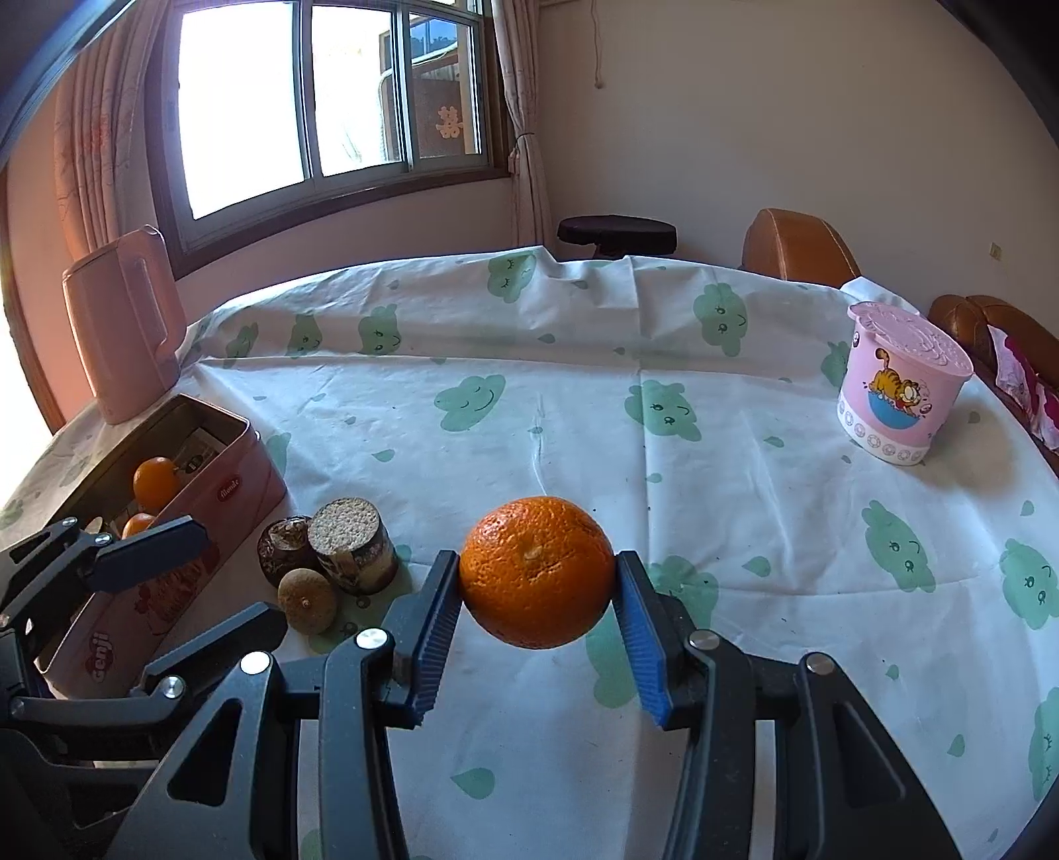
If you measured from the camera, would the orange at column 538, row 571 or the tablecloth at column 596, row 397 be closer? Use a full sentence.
Between the tablecloth at column 596, row 397 and the orange at column 538, row 571, the nearer to the camera turns out to be the orange.

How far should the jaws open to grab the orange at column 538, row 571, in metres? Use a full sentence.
The true width of the orange at column 538, row 571 is 0.042 m.

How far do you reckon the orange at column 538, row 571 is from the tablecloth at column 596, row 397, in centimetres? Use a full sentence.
The 3D distance between the orange at column 538, row 571 and the tablecloth at column 596, row 397 comes to 17.4 cm.

